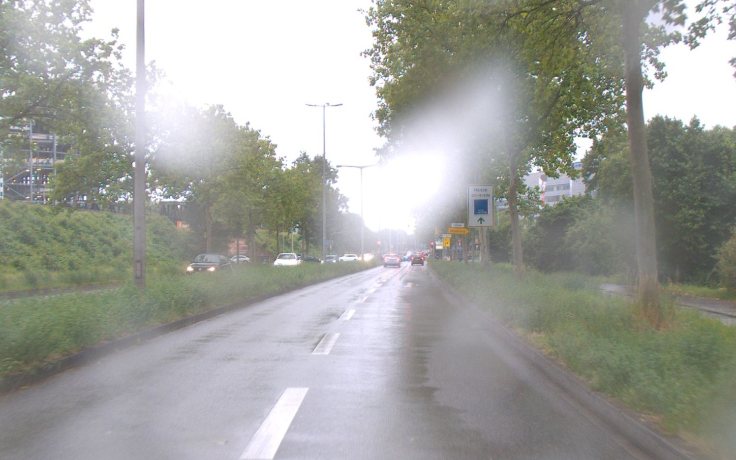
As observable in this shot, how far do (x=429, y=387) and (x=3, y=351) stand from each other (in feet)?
15.2

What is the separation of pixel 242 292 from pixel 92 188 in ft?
84.7

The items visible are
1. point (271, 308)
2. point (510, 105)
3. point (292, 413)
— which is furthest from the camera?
point (510, 105)

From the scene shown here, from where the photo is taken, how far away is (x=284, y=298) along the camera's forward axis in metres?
24.5

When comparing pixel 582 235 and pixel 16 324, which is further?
pixel 582 235

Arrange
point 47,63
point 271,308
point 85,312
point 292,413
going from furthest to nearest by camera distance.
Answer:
point 47,63
point 271,308
point 85,312
point 292,413

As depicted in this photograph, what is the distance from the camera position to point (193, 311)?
16963 mm

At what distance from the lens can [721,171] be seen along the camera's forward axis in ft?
104

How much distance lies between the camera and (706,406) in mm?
6277

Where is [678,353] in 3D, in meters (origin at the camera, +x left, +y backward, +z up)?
(-3.29, -8.65, -1.25)

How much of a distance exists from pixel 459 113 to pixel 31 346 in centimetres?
1896

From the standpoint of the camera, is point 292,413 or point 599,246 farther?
point 599,246

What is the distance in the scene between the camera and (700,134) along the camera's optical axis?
33747 millimetres

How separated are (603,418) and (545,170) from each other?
3289cm

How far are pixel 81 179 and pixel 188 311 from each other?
1127 inches

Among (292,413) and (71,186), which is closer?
(292,413)

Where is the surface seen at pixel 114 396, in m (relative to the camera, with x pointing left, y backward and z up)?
(2.60, -8.41, -1.63)

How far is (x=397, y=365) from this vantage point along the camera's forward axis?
10749mm

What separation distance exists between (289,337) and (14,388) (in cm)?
595

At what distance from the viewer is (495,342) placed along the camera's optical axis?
13.4m

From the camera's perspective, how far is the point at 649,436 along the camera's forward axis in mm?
6492

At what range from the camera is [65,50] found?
2594cm

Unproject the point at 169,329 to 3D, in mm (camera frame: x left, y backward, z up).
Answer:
(3582, -14769, -1696)
